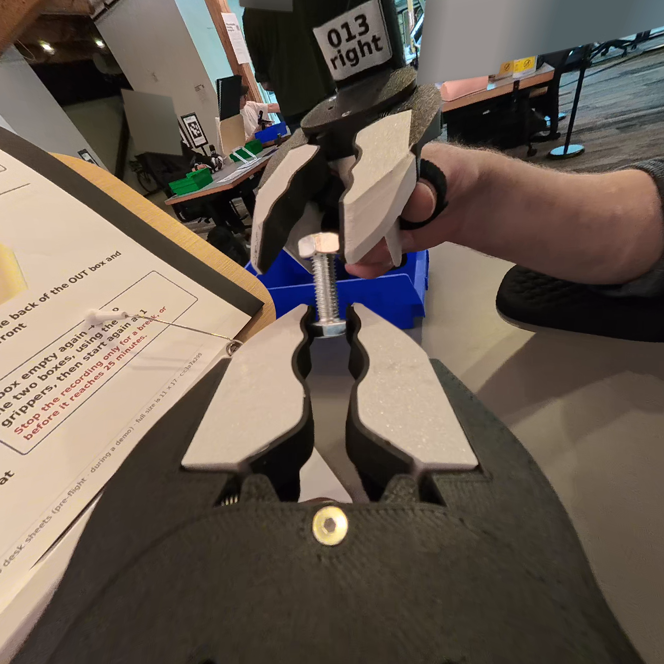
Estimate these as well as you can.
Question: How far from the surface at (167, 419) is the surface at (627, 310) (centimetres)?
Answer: 42.8 cm

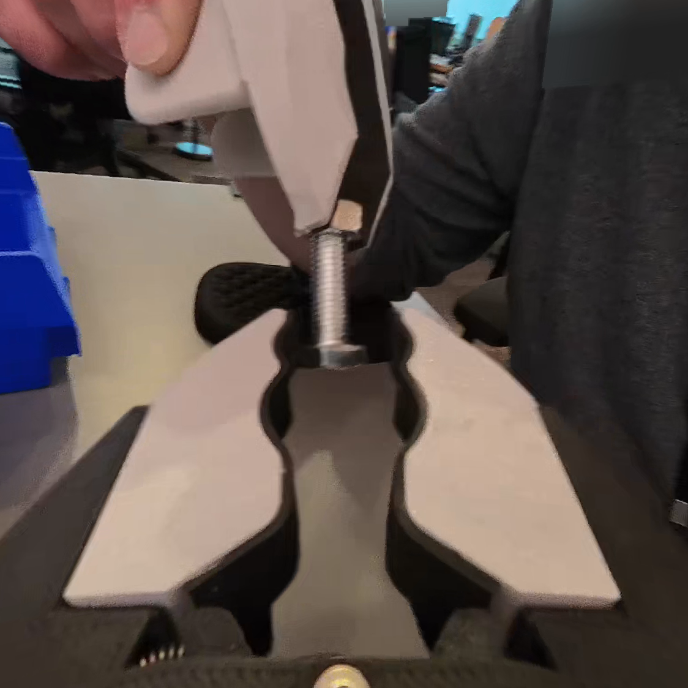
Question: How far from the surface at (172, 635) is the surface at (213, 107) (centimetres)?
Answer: 10.9 cm

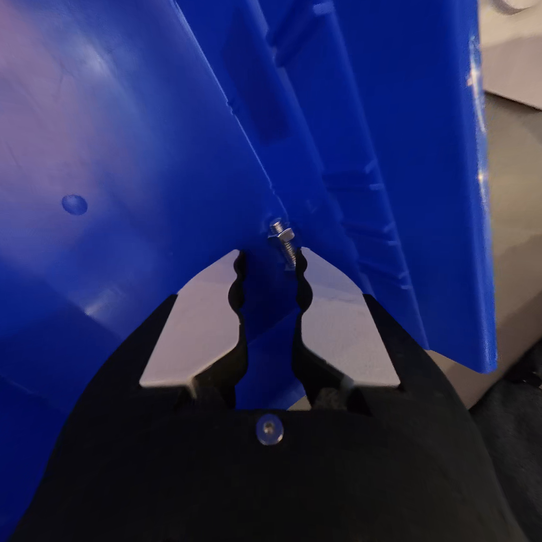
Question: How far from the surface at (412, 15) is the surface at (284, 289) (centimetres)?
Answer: 14.0 cm

